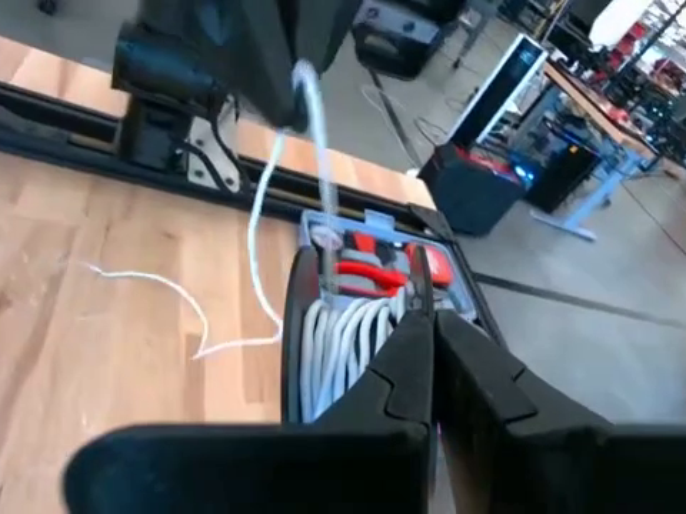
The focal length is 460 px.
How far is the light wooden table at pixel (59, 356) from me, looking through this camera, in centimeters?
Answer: 32.2 centimeters.
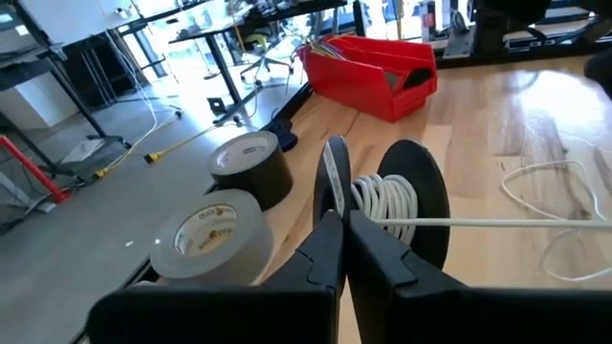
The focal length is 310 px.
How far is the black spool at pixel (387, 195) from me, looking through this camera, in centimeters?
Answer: 12.8 centimeters.
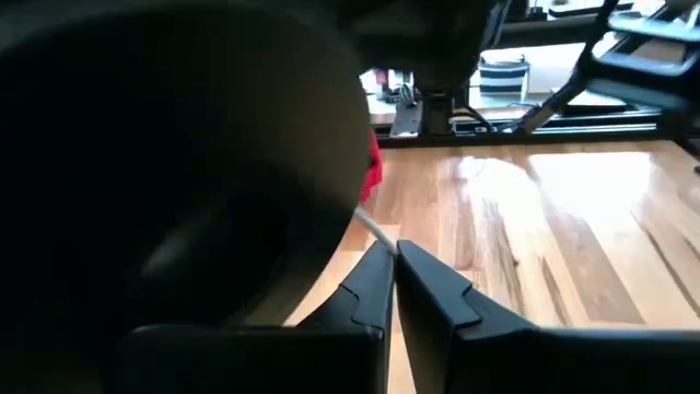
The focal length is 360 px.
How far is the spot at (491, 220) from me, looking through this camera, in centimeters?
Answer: 45.5 centimeters.
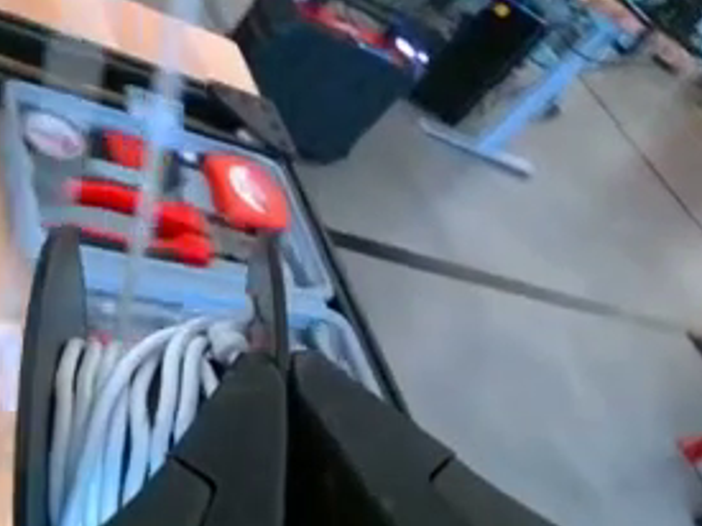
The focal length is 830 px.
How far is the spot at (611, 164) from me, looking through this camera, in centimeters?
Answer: 480.0 centimeters.
